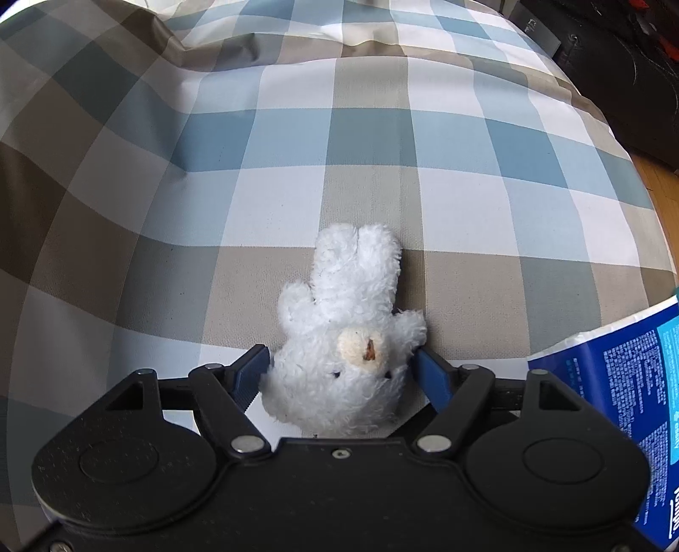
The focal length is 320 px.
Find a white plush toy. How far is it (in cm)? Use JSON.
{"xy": [335, 378], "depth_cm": 11.2}
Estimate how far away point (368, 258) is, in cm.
14.2
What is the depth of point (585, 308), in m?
0.154
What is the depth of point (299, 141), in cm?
20.7
